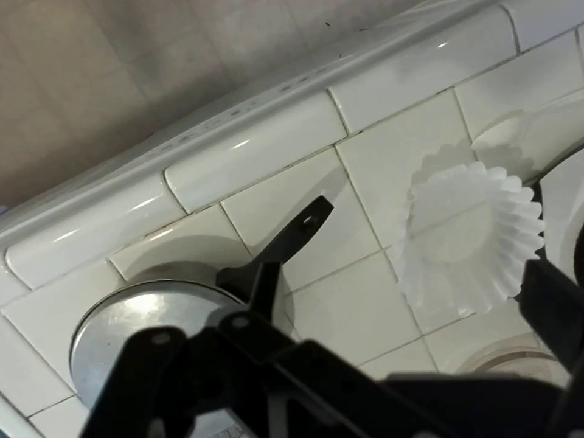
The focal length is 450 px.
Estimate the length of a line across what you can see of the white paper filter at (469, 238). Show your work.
True span ≈ 12.8 cm
Endpoints: (395, 250), (543, 228)
Span in the image = √((543 − 395)² + (250 − 228)²) = 150 px
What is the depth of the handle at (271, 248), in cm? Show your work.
True span ≈ 10.8 cm
Endpoints: (228, 291), (324, 197)
Span in the image = √((324 − 228)² + (291 − 197)²) = 134 px
Distance from the camera = focal length × true span / span in the image = 450 × 10.8 / 134 = 36.3 cm
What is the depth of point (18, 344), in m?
0.413
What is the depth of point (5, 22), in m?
1.131
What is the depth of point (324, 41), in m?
1.218
